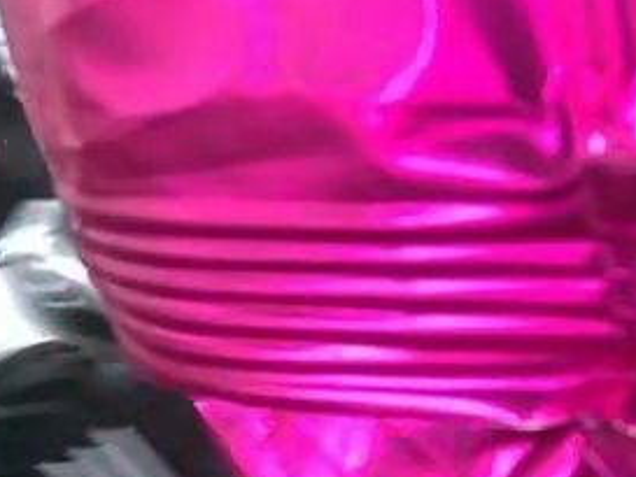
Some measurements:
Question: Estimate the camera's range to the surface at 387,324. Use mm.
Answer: 60 mm.

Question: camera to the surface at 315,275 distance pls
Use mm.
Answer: 65 mm.

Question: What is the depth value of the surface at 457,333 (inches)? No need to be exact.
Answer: 2 in.

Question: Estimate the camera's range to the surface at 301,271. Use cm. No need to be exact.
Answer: 7 cm.

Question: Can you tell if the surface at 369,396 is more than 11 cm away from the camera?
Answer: No.

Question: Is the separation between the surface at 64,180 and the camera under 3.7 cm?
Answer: No.

